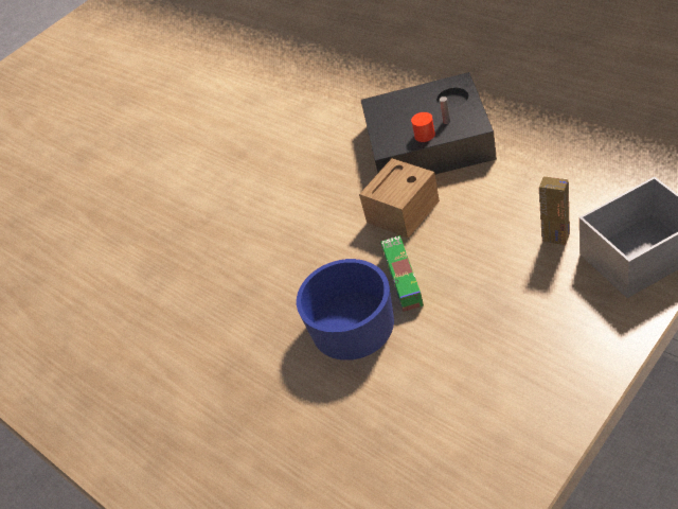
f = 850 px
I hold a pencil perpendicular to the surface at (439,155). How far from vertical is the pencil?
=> approximately 90 deg
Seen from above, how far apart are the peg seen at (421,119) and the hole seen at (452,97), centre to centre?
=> approximately 7.1 cm
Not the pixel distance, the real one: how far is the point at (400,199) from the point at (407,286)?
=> approximately 10.4 cm
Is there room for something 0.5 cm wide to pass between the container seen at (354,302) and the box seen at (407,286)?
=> yes
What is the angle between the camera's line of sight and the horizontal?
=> approximately 45 deg
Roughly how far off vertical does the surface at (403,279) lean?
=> approximately 90 deg
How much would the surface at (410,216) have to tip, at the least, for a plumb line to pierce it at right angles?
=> approximately 90 deg
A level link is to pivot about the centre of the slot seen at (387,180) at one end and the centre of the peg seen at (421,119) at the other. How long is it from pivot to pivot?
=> approximately 8.1 cm
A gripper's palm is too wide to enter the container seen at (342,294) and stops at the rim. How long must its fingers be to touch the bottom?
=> approximately 4.2 cm
